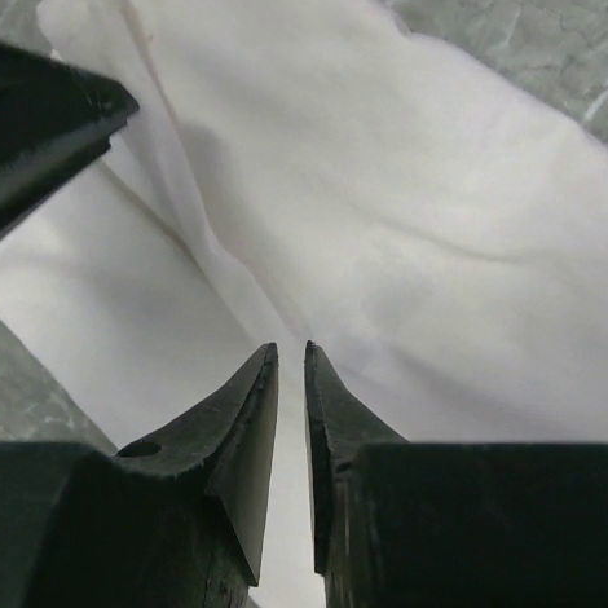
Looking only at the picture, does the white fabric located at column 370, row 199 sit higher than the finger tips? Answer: yes
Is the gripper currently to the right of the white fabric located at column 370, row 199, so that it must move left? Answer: no
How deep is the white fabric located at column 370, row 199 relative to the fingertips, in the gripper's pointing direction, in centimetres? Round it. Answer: 7
